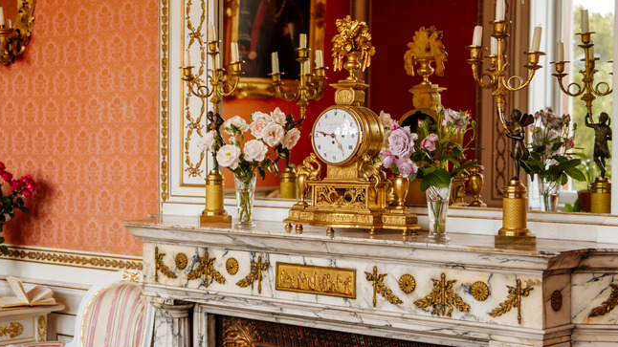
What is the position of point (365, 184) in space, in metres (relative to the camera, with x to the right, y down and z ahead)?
(0.21, 0.04, 3.22)

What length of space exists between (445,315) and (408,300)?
14cm

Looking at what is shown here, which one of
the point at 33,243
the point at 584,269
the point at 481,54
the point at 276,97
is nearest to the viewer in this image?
the point at 584,269

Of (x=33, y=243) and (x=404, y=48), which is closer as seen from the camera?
(x=404, y=48)

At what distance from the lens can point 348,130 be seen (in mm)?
3279

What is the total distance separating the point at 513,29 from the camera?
3218mm

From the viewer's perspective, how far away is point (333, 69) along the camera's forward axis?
386 cm

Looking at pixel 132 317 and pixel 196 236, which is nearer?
pixel 196 236

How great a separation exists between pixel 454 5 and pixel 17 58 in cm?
281

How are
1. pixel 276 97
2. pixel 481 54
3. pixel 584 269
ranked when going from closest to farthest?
1. pixel 584 269
2. pixel 481 54
3. pixel 276 97

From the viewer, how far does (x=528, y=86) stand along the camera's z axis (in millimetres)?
3174

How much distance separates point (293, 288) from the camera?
130 inches

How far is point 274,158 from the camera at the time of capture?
3.90 metres

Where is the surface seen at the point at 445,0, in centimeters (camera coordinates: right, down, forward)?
(53, -67, 342)

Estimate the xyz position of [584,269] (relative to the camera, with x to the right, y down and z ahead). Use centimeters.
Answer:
(87, 30, 280)

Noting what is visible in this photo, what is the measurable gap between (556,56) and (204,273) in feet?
5.29

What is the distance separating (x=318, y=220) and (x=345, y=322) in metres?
0.40

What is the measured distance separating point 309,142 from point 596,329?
1494 millimetres

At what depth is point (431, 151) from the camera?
3150 millimetres

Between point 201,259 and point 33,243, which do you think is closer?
point 201,259

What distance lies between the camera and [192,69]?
424 centimetres

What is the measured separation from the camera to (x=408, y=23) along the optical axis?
139 inches

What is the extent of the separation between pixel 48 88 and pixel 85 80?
322mm
